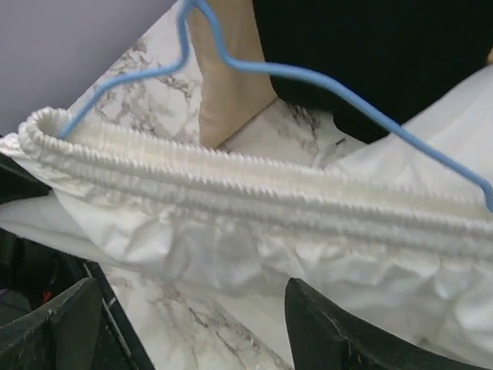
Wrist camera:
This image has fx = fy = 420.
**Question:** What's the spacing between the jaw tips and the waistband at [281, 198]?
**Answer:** 3.2 inches

